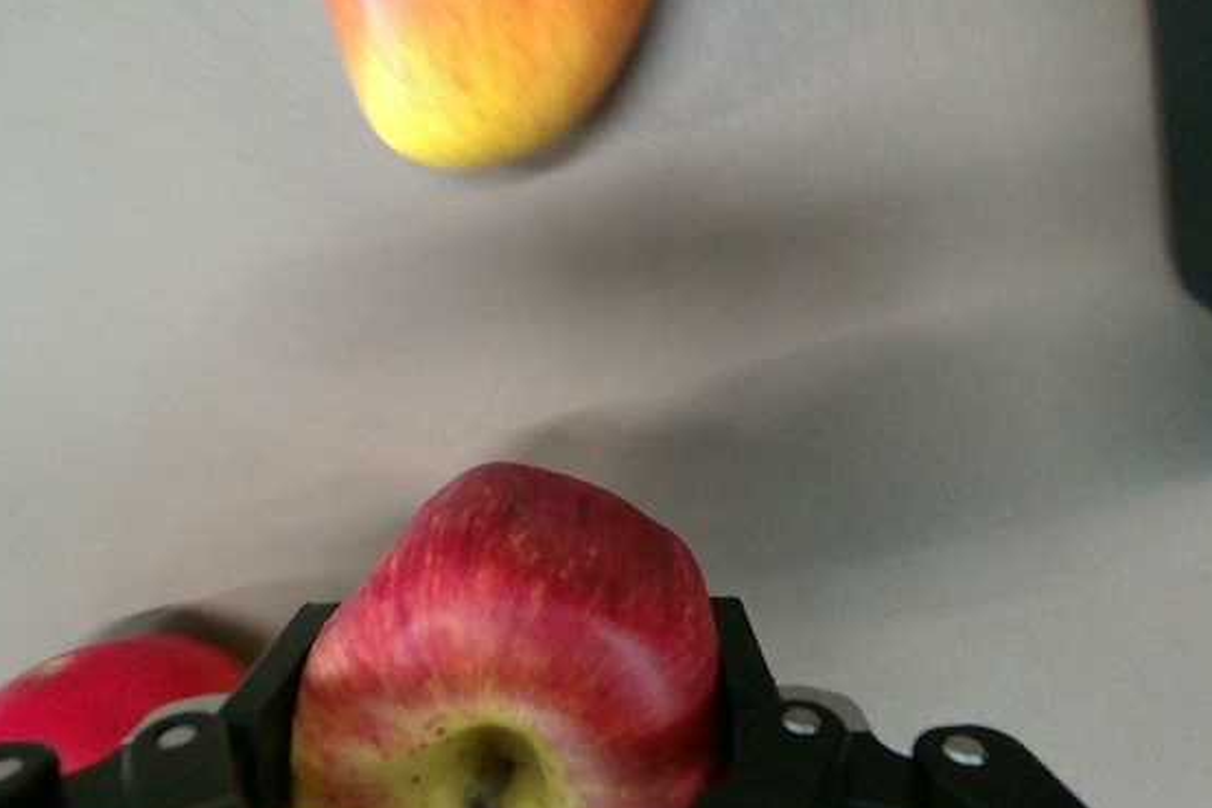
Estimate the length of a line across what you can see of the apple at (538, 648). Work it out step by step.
Actual span ≈ 6.3 cm
Endpoints: (311, 648), (716, 648)
Span in pixels = 716 - 311 = 405 px
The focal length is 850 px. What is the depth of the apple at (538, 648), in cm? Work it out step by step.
Distance from the camera = focal length * actual span / span in pixels = 850 * 6.3 / 405 = 13.2 cm
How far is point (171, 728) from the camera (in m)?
0.111
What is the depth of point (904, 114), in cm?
16.9
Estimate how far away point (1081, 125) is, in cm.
16.6
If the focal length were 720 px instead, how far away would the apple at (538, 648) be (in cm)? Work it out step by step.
Distance from the camera = focal length * actual span / span in pixels = 720 * 6.3 / 405 = 11.2 cm
